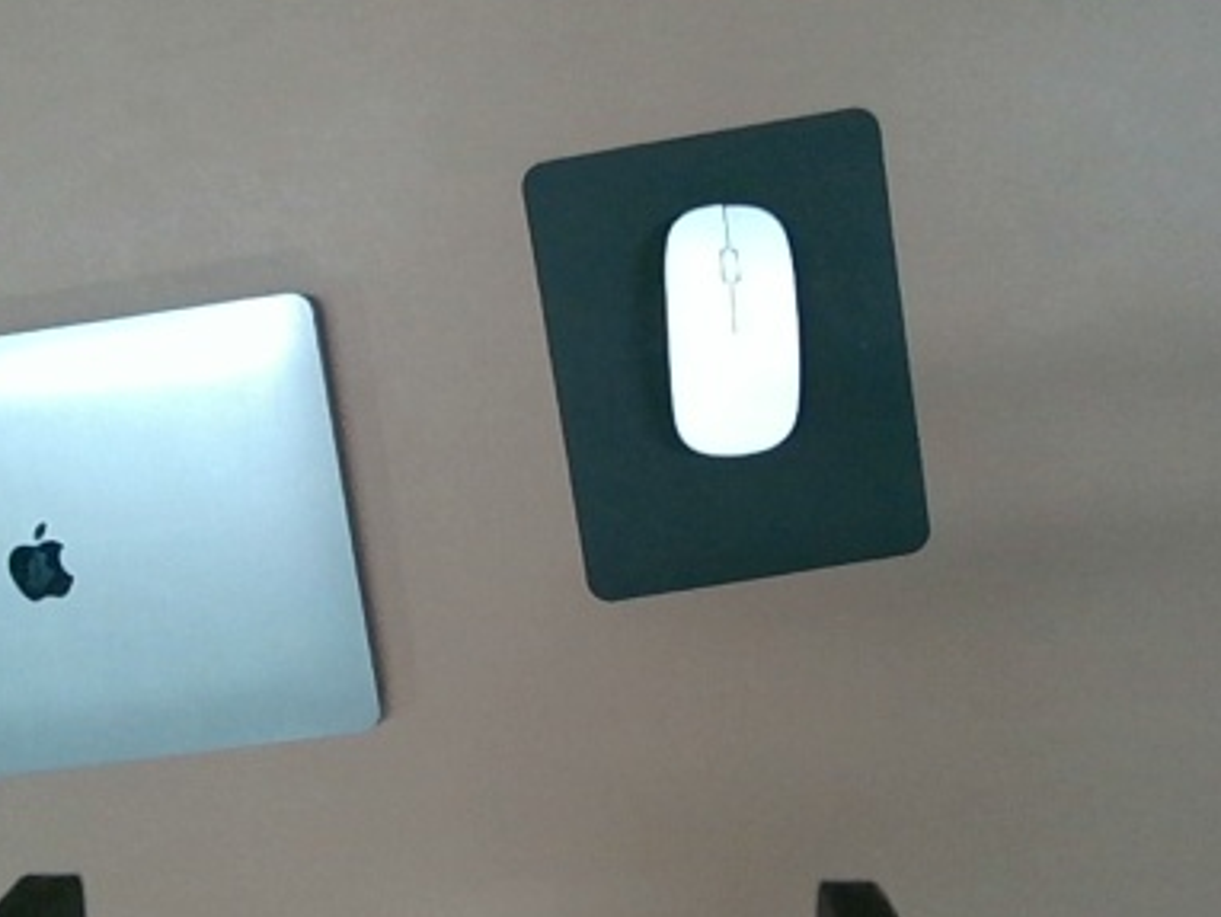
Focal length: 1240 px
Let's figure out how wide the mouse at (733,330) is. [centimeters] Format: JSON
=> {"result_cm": 5.8}
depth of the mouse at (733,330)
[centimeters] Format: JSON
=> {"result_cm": 54.7}
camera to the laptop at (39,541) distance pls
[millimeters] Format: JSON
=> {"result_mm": 588}
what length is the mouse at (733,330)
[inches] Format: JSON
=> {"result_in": 4.4}
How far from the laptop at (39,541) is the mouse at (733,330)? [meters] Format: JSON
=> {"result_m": 0.339}
